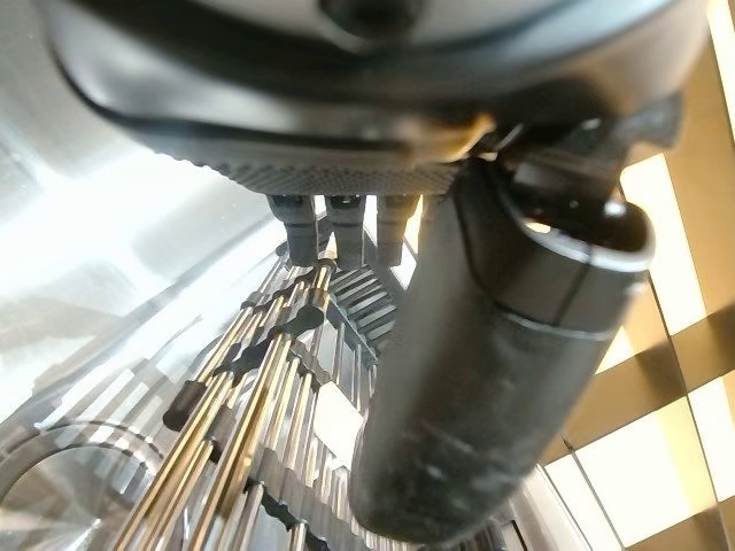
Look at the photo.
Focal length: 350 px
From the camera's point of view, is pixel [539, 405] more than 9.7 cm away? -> No.
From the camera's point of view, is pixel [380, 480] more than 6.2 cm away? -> Yes.
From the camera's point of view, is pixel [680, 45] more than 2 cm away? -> Yes.
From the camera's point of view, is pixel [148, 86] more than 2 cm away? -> Yes.
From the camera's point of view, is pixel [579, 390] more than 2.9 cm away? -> Yes.
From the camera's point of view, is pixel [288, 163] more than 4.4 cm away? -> Yes.
